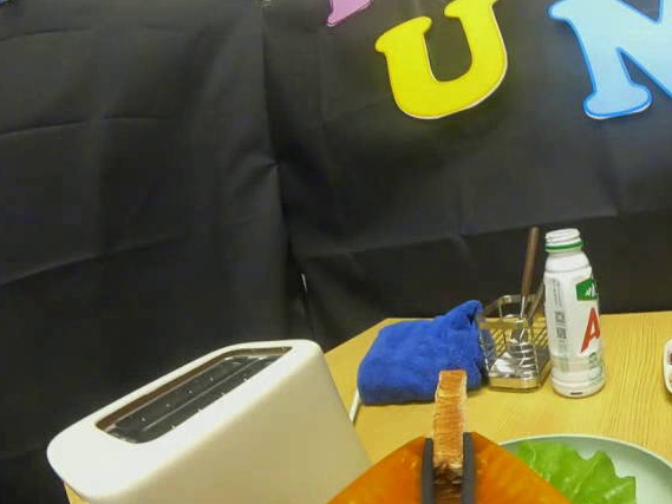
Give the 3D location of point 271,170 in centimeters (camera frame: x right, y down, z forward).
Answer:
(-20.5, -27.4, 110.4)

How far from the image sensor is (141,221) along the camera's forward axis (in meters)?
0.843

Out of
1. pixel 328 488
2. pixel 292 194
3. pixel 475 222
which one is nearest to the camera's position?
pixel 328 488

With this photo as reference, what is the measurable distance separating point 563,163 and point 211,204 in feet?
2.729

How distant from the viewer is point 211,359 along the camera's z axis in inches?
11.77

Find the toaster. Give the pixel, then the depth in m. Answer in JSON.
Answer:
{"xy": [210, 449], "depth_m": 0.151}

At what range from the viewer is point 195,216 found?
942 mm

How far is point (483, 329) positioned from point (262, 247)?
2.523 feet

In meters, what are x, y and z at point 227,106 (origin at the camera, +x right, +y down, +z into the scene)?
(-0.354, -0.484, 1.022)

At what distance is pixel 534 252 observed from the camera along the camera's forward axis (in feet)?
1.451

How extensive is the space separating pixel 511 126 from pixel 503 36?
22.1 centimetres

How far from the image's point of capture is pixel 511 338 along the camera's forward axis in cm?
38.5

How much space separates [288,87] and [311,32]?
8.33 inches

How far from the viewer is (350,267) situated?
926 mm

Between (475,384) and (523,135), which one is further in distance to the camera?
(523,135)

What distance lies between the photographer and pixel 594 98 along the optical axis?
45.0 cm

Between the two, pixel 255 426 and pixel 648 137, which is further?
pixel 648 137

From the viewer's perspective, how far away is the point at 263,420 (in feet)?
0.608
